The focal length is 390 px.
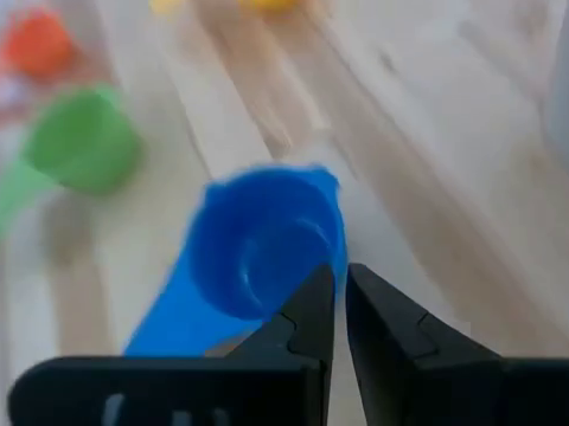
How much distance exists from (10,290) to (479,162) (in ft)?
1.053

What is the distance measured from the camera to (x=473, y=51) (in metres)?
0.250

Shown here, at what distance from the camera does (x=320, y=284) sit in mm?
90

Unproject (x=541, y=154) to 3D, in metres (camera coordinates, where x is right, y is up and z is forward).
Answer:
(0.145, 0.033, 0.209)

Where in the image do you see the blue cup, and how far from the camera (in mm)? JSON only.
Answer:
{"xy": [259, 253], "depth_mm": 217}

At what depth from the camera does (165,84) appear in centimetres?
32.2

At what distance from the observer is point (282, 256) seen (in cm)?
21.3

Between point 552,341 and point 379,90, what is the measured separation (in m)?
0.178

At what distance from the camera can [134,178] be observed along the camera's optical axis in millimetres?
288

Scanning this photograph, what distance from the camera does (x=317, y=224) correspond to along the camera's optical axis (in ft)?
0.691

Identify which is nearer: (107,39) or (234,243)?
(234,243)

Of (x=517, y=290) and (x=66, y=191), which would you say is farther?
(x=66, y=191)

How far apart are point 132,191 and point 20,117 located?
16.4 cm

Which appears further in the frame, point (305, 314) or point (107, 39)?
point (107, 39)

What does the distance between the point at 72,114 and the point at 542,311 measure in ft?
1.069

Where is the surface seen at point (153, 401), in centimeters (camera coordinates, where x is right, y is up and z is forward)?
(-1.2, -1.7, 3.5)

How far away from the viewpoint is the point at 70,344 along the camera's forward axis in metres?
0.245

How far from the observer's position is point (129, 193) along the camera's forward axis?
283 mm
